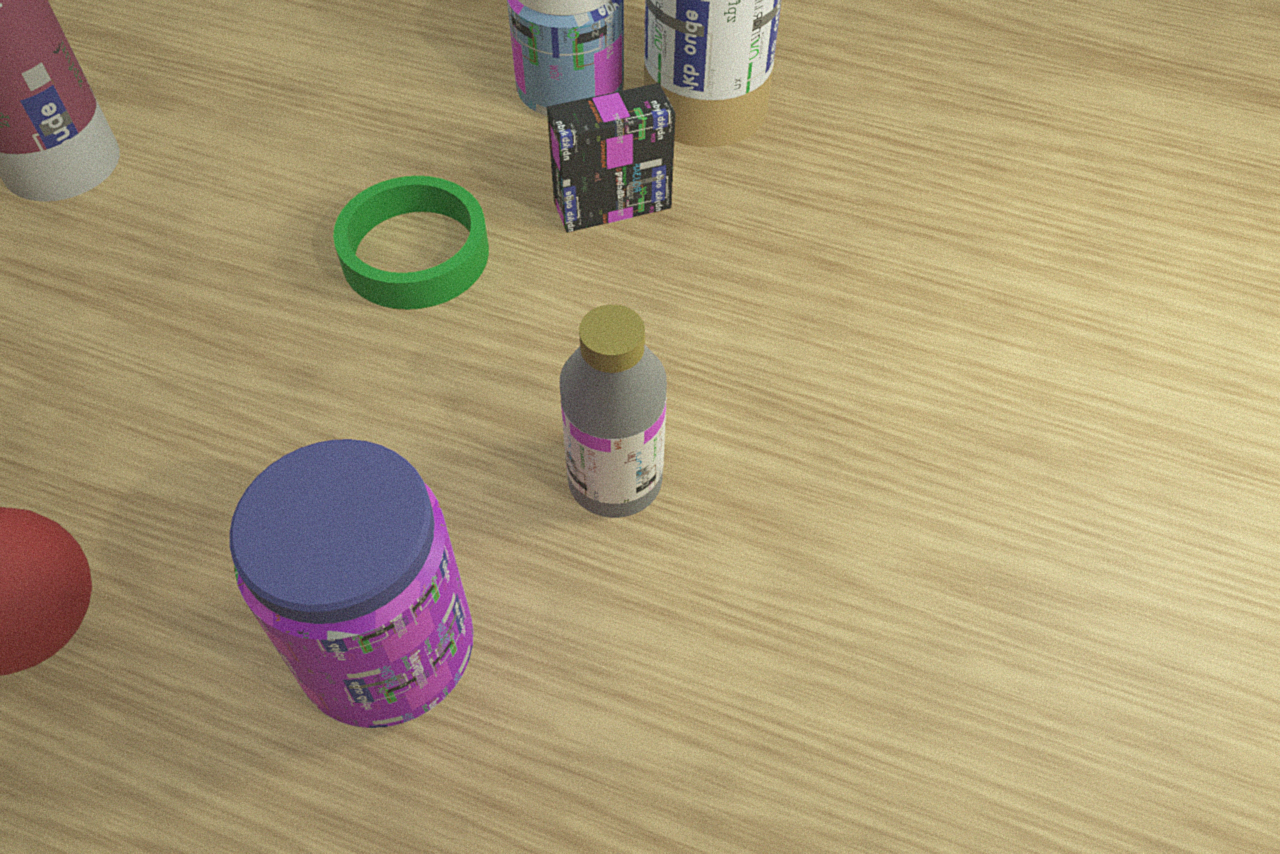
The distance between the lens and the bottle at (613, 414) is 51.1cm.
When the box at (612, 156) and the jar at (354, 580) are compared by camera distance, the farther is the box.
Measured point to point, the box at (612, 156) and the bottle at (613, 414) are 22.2cm apart.
The estimated depth of the surface at (580, 398) from the camera is 51.3cm.
Along the camera's viewing axis, the surface at (660, 389) is 52.1cm out.
The distance between the lens and the surface at (681, 65) is 70.5cm.
The distance from the camera to the surface at (429, 477) is 59.8cm.
The surface at (63, 112) lies at roughly 68.1cm from the camera.
